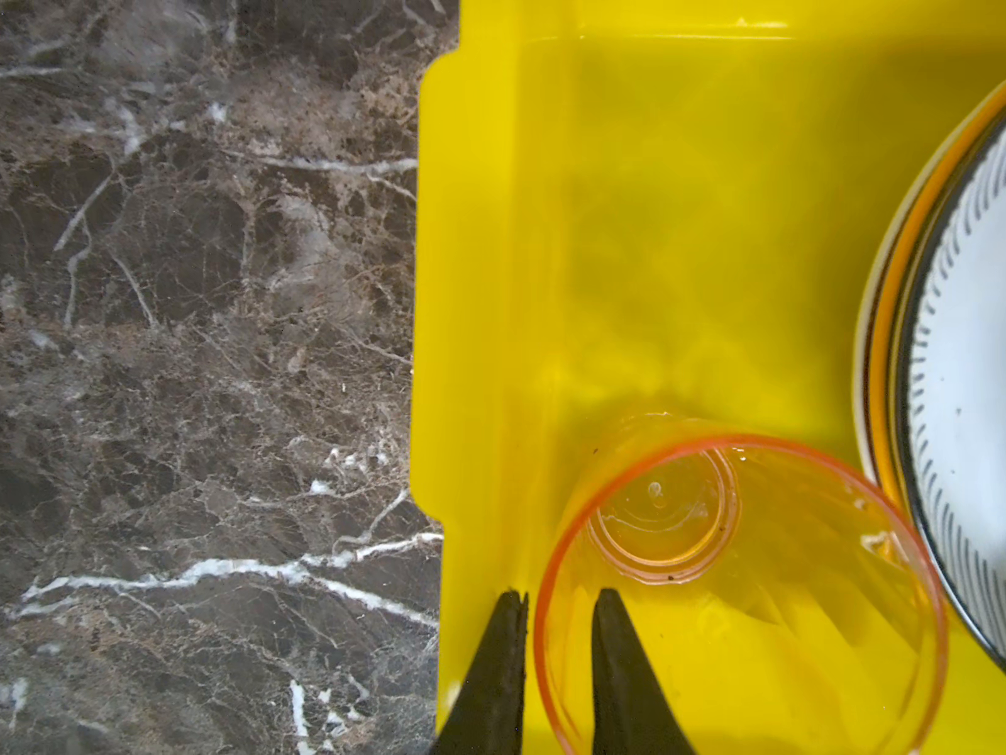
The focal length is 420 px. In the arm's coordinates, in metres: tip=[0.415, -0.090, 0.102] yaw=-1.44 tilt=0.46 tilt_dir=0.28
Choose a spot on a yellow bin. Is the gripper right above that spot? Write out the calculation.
Yellow bin: at (513, 262)
Spot straight below the gripper: (568, 502)
Offset right in the picture ≈ -0.007 m
Offset up in the picture ≈ 0.072 m
Picture right, in the arm's axes = (cos(yaw), sin(yaw)) = (cos(-1.44), sin(-1.44)) = (0.130, -0.991)
Picture up, in the arm's axes = (-sin(yaw), cos(yaw)) = (0.991, 0.130)
Move = offset right × picture right + offset up × picture up = -0.007 × (0.130, -0.991) + 0.072 × (0.991, 0.130) = (0.070, 0.016) m
New position = tip + move = (0.415, -0.090) + (0.070, 0.016) = (0.485, -0.074) m
Distance to move = √(0.070² + 0.016²) = 0.072 m
Lined up (within 0.02 m)? 0.072 ≥ 0.02, so no
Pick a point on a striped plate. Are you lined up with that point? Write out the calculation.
Striped plate: at (978, 275)
Spot straight below the gripper: (568, 502)
Offset right in the picture ≈ 0.129 m
Offset up in the picture ≈ 0.079 m
Picture right, in the arm's axes = (cos(yaw), sin(yaw)) = (cos(-1.44), sin(-1.44)) = (0.130, -0.991)
Picture up, in the arm's axes = (-sin(yaw), cos(yaw)) = (0.991, 0.130)
Move = offset right × picture right + offset up × picture up = 0.129 × (0.130, -0.991) + 0.079 × (0.991, 0.130) = (0.095, -0.118) m
New position = tip + move = (0.415, -0.090) + (0.095, -0.118) = (0.510, -0.208) m
Distance to move = √(0.095² + (-0.118)²) = 0.151 m
Lined up (within 0.02 m)? 0.151 ≥ 0.02, so no
